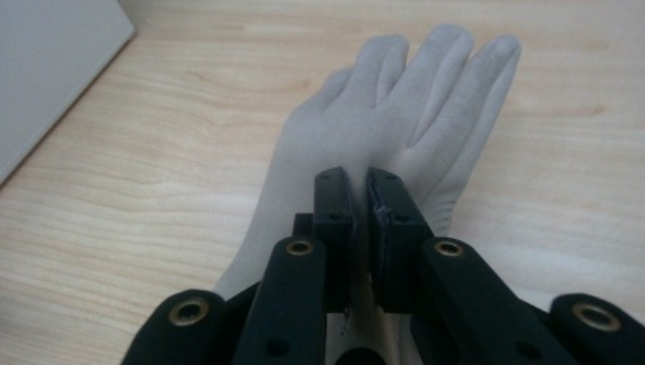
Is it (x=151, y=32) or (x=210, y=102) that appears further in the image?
(x=151, y=32)

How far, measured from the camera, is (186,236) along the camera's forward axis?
176 mm

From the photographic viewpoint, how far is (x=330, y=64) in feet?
0.78

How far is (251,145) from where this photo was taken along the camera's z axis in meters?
0.20

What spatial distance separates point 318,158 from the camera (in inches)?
4.08

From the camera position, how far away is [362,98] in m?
0.12

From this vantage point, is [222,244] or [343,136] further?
[222,244]

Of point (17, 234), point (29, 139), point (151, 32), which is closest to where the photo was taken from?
point (17, 234)

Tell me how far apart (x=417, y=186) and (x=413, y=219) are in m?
0.03

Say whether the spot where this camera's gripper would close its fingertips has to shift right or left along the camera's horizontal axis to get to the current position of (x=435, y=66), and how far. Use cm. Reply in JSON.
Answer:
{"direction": "right", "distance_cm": 3.4}

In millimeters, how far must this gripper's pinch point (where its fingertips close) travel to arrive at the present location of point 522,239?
98

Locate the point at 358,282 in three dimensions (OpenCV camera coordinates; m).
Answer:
(0.009, 0.026, 0.086)

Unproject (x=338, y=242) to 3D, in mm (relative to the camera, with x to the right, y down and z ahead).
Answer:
(4, 14, 75)

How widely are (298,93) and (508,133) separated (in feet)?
0.43

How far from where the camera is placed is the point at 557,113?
191 mm

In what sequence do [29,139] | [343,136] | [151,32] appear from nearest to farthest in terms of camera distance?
[343,136], [29,139], [151,32]

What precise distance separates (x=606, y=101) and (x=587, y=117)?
1.8 centimetres

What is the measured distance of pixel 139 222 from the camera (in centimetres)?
18.4

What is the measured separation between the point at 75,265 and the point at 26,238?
41mm

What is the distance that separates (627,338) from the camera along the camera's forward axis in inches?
1.99

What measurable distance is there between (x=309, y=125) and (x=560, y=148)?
0.15 metres

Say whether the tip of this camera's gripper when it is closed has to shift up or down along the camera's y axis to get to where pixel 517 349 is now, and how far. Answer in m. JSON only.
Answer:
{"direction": "down", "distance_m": 0.017}

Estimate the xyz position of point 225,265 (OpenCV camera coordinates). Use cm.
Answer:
(-4.8, 4.2, 16.5)

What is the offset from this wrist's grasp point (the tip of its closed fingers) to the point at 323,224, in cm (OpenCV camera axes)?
(-0.9, 0.3, -3.9)

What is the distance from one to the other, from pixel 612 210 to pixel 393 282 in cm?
14.7

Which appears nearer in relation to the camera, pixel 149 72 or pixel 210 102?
pixel 210 102

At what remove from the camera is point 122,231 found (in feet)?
0.60
